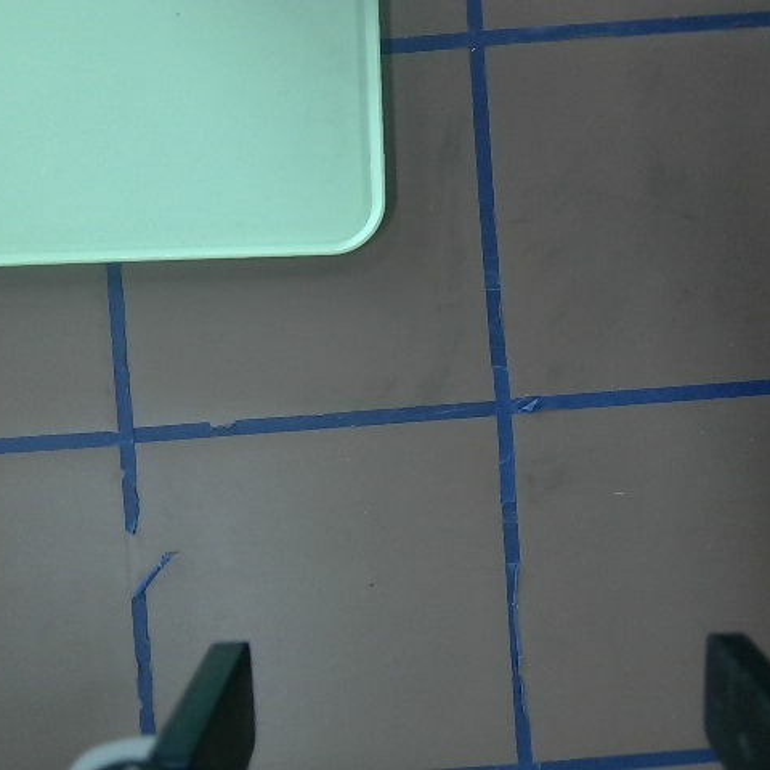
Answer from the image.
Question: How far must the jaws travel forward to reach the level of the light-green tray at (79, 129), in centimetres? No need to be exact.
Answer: The axial distance from the jaws to the light-green tray at (79, 129) is 33 centimetres.

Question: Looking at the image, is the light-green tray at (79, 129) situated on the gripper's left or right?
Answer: To grasp the light-green tray at (79, 129), the jaws have to slide left.

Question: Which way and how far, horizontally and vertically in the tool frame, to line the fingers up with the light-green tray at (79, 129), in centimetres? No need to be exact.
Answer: To center the light-green tray at (79, 129) on the tool axis, the gripper moves 23 centimetres left and 19 centimetres up.

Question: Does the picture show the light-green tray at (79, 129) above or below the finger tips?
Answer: The light-green tray at (79, 129) appears above the finger tips in the picture.

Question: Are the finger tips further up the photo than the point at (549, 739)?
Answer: Yes.

